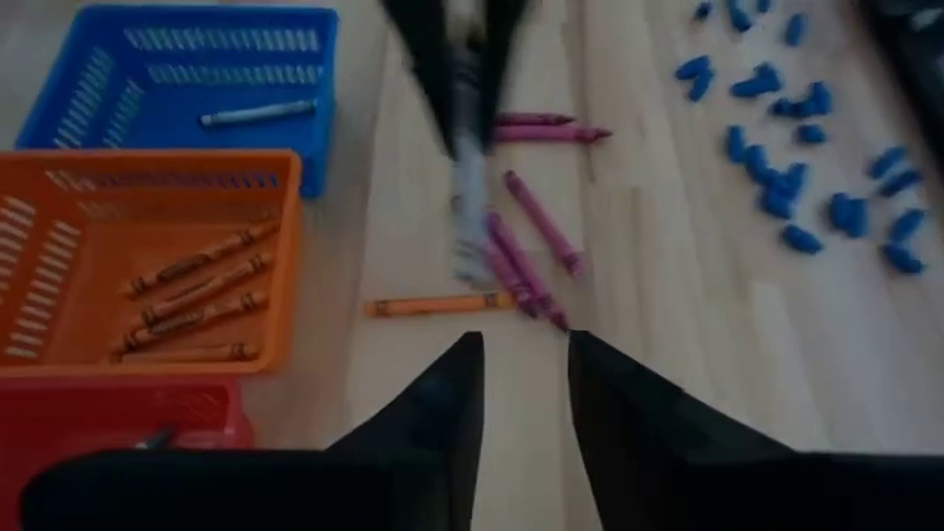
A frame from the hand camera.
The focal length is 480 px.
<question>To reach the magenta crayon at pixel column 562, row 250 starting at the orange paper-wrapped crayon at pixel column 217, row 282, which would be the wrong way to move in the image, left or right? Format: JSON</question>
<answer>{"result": "left"}</answer>
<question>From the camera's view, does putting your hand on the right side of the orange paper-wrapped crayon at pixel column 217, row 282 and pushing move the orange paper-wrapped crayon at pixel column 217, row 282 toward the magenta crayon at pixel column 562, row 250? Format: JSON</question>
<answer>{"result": "no"}</answer>
